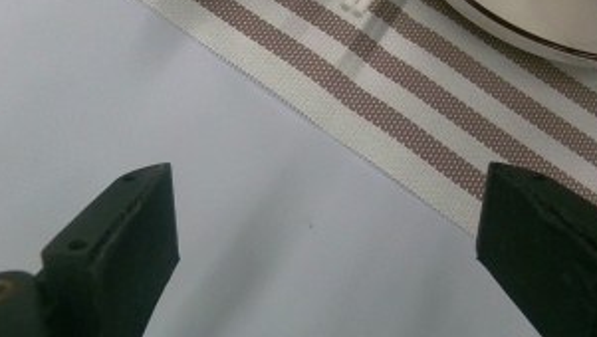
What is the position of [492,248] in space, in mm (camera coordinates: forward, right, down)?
(84, 37, 15)

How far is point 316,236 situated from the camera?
163mm

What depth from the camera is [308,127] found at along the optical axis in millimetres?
176

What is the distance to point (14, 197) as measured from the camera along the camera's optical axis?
0.152 m

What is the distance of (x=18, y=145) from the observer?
158 millimetres

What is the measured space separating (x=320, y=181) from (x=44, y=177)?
0.103m

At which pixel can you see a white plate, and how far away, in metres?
(562, 18), 0.199 metres

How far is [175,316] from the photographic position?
14.8 cm

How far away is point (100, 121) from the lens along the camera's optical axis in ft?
0.540

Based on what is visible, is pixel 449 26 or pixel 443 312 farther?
pixel 449 26

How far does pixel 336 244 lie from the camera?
16.3 cm

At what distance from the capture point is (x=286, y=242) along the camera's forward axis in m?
0.161

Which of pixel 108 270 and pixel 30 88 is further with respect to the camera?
pixel 30 88

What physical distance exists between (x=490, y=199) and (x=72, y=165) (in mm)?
143

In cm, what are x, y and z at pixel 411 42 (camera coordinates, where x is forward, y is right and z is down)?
(19.4, 5.1, -5.6)

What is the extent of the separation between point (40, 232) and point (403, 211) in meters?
0.134

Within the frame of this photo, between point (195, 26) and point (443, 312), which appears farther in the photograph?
point (195, 26)

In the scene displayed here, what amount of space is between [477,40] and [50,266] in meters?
0.195
